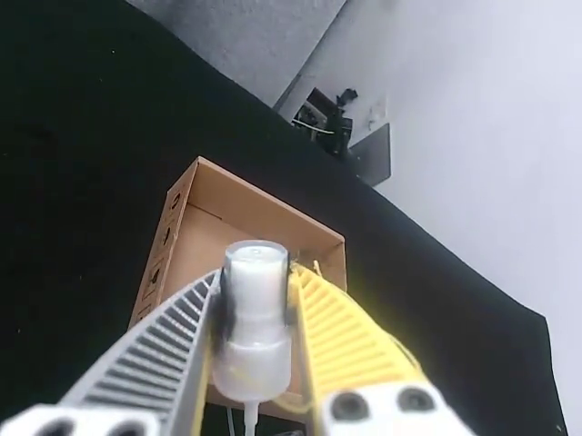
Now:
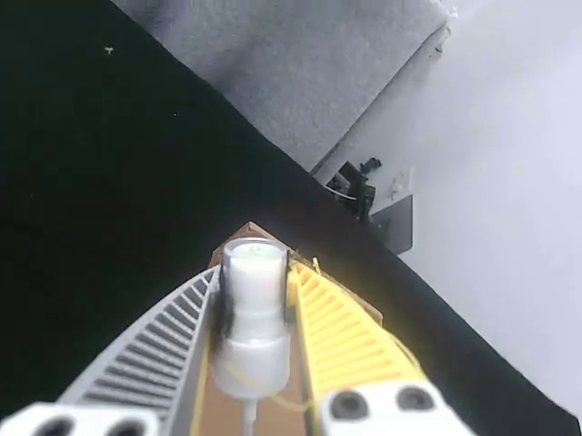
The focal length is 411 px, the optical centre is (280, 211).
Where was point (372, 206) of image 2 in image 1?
[350, 139]
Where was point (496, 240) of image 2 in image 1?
[469, 161]
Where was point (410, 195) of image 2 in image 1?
[387, 124]
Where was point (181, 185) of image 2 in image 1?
[129, 128]
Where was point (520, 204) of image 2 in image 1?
[493, 123]
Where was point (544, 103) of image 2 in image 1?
[516, 15]
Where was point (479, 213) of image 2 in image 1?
[454, 135]
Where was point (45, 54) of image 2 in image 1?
out of view
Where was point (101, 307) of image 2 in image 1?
[56, 254]
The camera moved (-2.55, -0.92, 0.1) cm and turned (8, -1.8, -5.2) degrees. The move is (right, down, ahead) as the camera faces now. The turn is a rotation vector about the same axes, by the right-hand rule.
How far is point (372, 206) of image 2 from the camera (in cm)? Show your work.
In image 1: (350, 139)
Lens distortion: small
With the camera's turn undone = (350, 139) rotated by (-8, 1.8, 5.2) degrees = (366, 204)
Parallax in x = 366 - 372 = -6 px, too small to triangulate
Depth by eye ≈ 184.1 cm
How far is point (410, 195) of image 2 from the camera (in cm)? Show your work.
In image 1: (387, 124)
Lens distortion: small
With the camera's turn undone = (387, 124) rotated by (-8, 1.8, 5.2) degrees = (404, 192)
Parallax in x = 404 - 410 = -6 px, too small to triangulate
Depth by eye ≈ 158.2 cm
